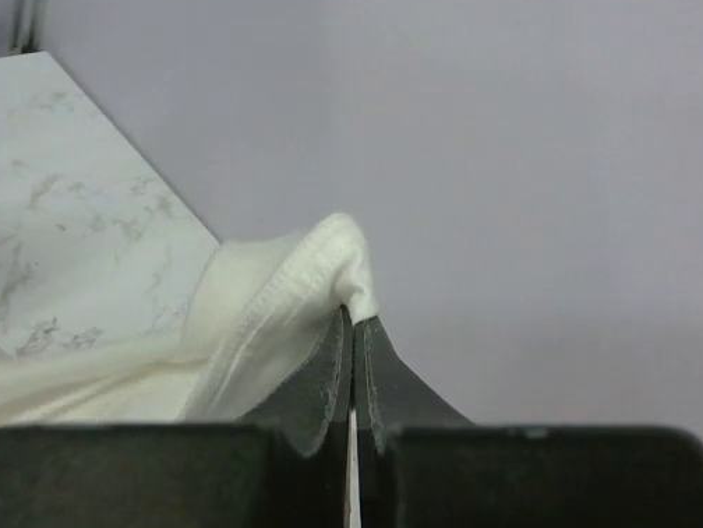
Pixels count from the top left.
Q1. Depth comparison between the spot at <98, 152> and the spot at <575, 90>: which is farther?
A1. spot at <98, 152>

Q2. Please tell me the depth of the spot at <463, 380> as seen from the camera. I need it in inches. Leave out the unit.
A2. 26.8

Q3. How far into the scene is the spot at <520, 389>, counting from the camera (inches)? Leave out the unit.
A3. 25.2

